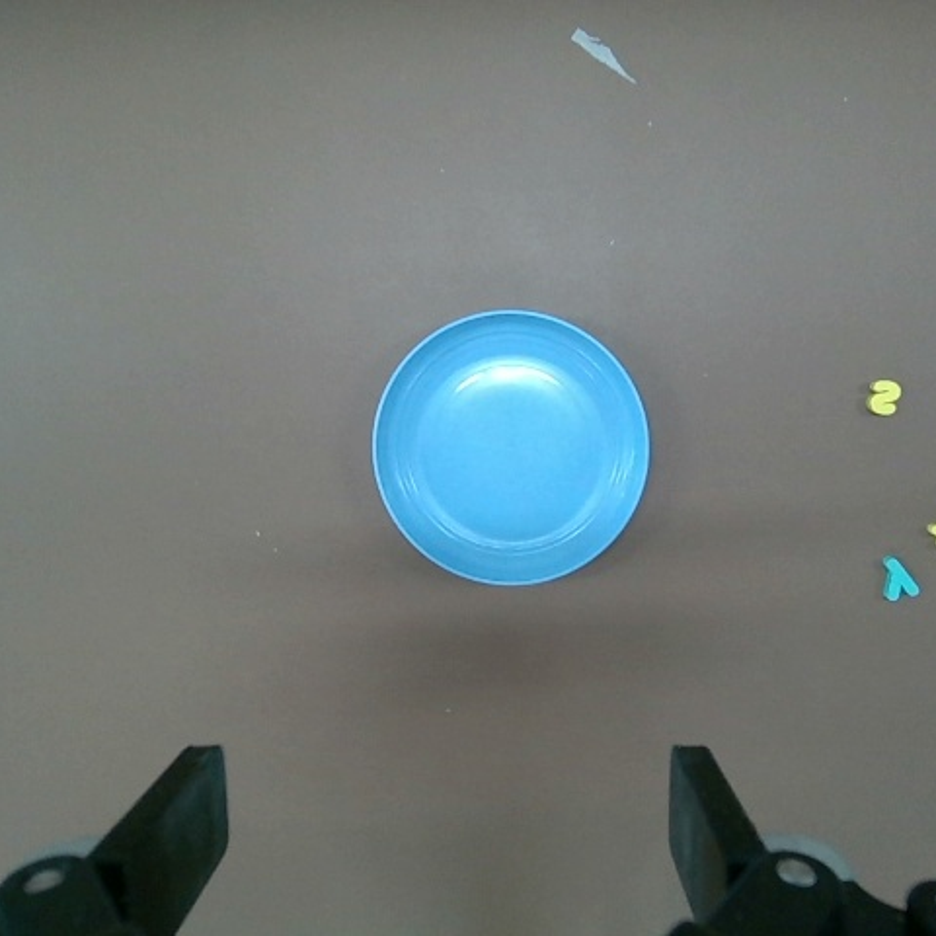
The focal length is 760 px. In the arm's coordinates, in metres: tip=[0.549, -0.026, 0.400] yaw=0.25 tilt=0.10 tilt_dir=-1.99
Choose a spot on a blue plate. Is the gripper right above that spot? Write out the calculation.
Blue plate: pixel (511, 449)
Going straight down, the gripper lands at: (516, 471)
Offset right in the picture ≈ -0.003 m
Offset up in the picture ≈ 0.016 m
Picture right, in the arm's axes = (cos(yaw), sin(yaw)) = (cos(0.25), sin(0.25)) = (0.969, 0.247)
Picture up, in the arm's axes = (-sin(yaw), cos(yaw)) = (-0.247, 0.969)
Move = offset right * picture right + offset up * picture up = -0.003 * (0.969, 0.247) + 0.016 * (-0.247, 0.969) = (-0.007, 0.015) m
Target = tip + move = (0.549, -0.026) + (-0.007, 0.015) = (0.542, -0.011) m
Length of the move = sqrt((-0.007)^2 + 0.015^2) = 0.017 m
Lined up (within 0.02 m)? 0.017 < 0.02, so yes
